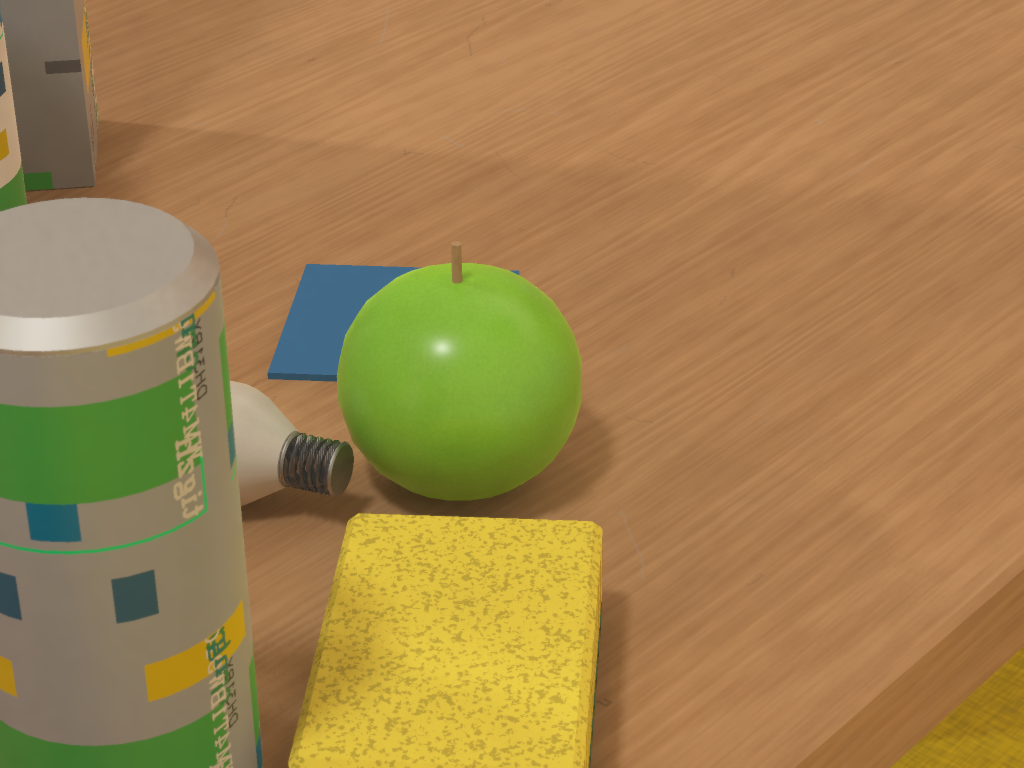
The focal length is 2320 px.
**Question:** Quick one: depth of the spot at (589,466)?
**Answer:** 589mm

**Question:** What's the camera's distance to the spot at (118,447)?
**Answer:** 395mm

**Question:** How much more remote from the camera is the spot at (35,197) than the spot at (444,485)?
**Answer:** 170mm

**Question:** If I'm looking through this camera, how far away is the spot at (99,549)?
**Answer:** 404mm

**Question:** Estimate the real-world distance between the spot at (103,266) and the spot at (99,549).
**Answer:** 49mm

